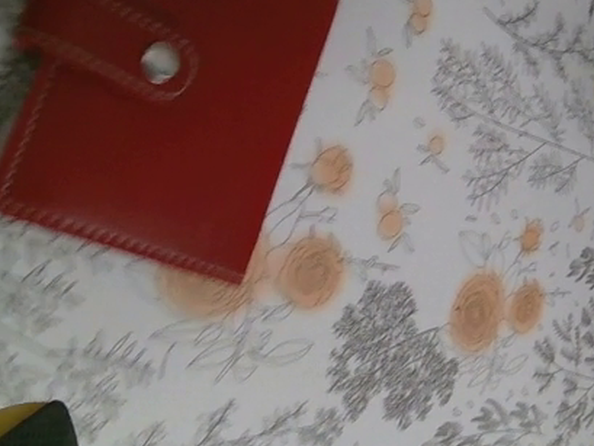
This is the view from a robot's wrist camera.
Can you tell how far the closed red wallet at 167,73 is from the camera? 15.4 centimetres.
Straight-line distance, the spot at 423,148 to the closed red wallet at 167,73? 12.5 centimetres.
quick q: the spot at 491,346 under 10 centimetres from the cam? No.
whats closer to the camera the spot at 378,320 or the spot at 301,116 The spot at 301,116.
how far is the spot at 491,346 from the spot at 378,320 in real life 8.4 centimetres.
